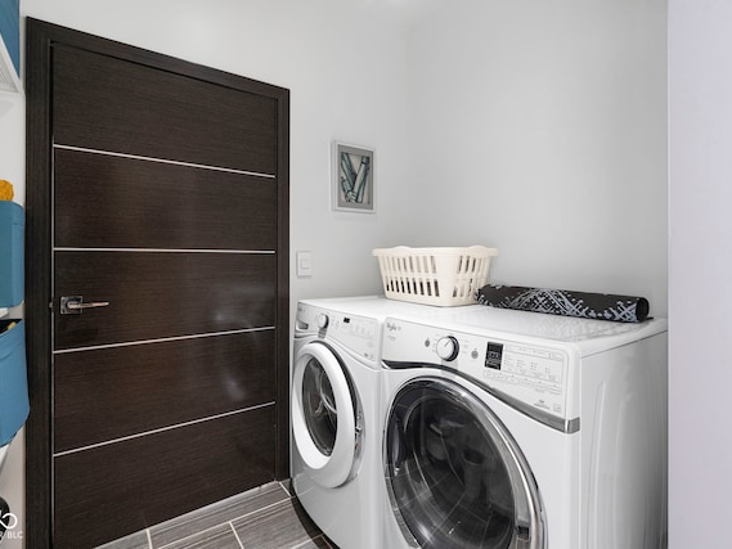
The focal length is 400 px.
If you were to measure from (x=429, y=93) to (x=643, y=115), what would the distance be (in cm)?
117

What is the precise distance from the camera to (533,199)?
1.73m

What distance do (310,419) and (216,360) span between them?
0.51m

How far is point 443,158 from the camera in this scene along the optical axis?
2.16m

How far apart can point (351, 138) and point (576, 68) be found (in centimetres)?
110

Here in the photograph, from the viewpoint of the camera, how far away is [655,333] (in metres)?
1.09

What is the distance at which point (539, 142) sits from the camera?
1.70 m

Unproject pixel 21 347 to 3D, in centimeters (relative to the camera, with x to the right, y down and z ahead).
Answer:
(-112, 24, 132)

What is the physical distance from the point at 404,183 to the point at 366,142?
343 millimetres

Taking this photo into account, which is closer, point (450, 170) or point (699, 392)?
point (699, 392)

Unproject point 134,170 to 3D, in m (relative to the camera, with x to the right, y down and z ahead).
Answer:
(-0.91, -0.41, 1.59)

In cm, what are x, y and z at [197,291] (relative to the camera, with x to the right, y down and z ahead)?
(-73, 7, 175)

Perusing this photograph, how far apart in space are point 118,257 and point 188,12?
1.07 metres

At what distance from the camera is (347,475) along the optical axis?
1.34 m

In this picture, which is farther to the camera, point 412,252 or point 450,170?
point 450,170

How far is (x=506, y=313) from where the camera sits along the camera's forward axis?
1.46m

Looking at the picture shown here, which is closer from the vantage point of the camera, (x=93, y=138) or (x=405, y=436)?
(x=405, y=436)

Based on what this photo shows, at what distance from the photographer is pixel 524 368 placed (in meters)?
0.88

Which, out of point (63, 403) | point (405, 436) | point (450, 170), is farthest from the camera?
point (450, 170)

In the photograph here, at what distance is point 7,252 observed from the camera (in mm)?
1218

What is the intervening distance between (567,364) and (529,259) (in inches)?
39.8

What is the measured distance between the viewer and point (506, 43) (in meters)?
1.83

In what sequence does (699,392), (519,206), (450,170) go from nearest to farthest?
(699,392) → (519,206) → (450,170)
